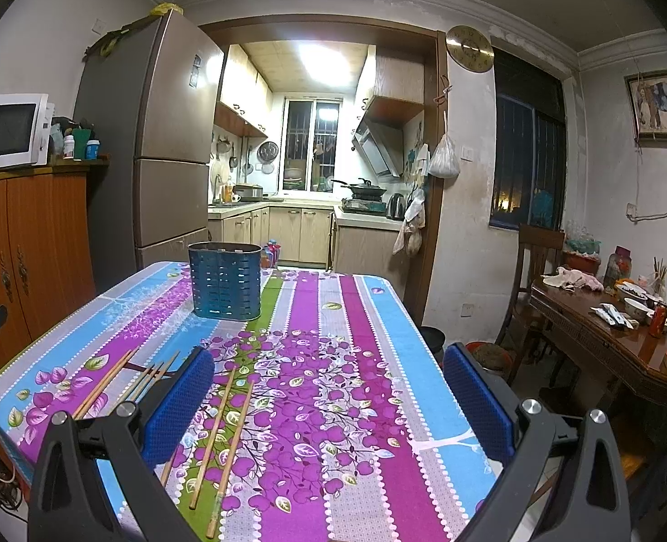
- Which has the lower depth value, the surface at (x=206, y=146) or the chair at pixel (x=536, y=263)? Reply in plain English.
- In the depth comparison of the surface at (x=206, y=146) and the chair at pixel (x=536, y=263), the closer one is the surface at (x=206, y=146).
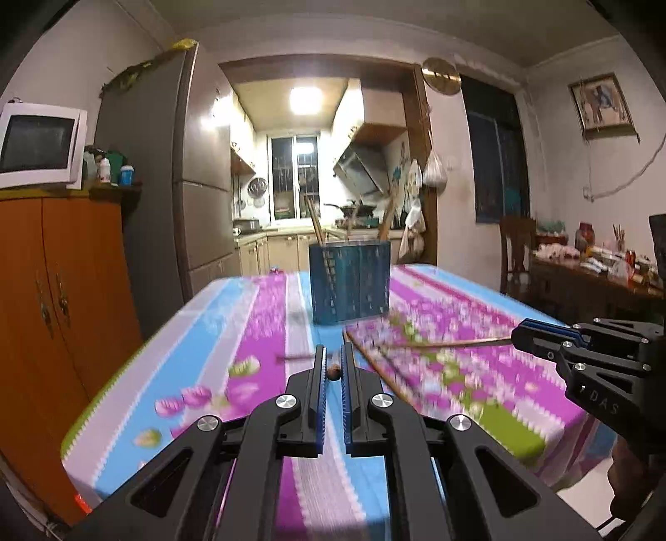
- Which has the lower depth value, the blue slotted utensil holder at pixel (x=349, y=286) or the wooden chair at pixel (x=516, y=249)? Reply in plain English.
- In the depth comparison of the blue slotted utensil holder at pixel (x=349, y=286) and the wooden chair at pixel (x=516, y=249), the closer one is the blue slotted utensil holder.
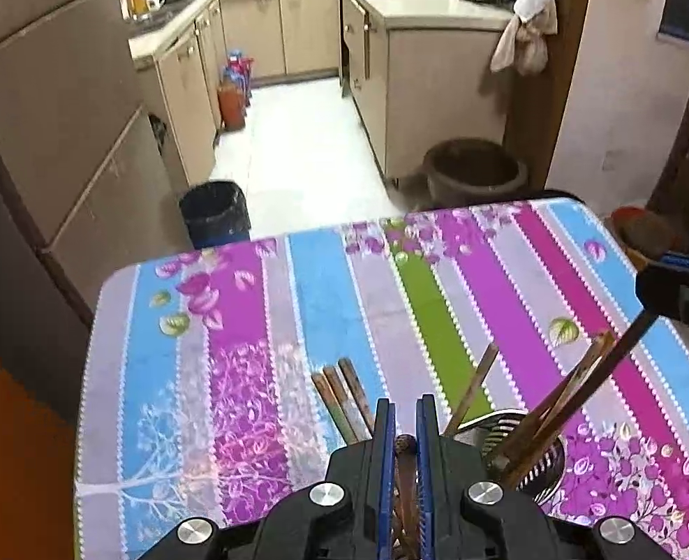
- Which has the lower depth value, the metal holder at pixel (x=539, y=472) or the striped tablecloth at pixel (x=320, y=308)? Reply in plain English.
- In the depth comparison of the metal holder at pixel (x=539, y=472) and the striped tablecloth at pixel (x=320, y=308), the closer one is the metal holder.
